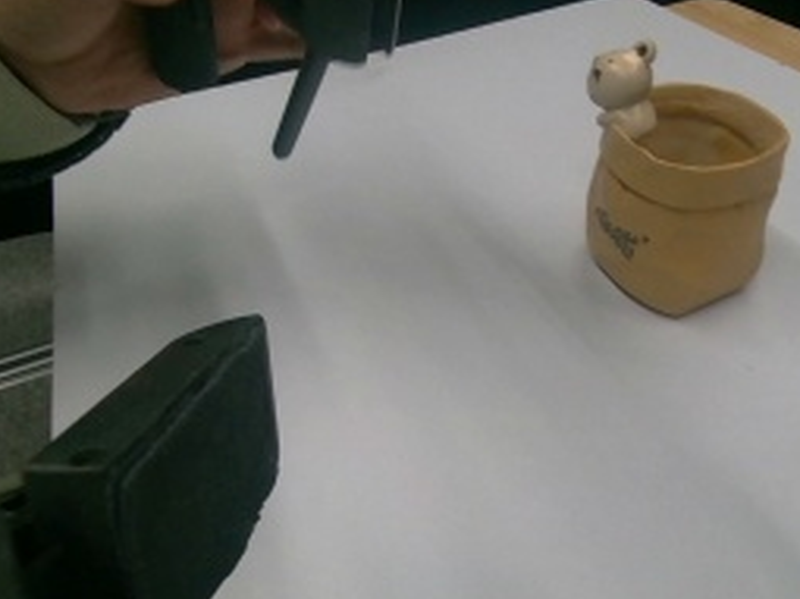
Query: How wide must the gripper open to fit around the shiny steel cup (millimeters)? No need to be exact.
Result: Not found.
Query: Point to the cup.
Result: <685, 208>
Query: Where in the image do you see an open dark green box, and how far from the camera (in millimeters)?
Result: No open dark green box visible.
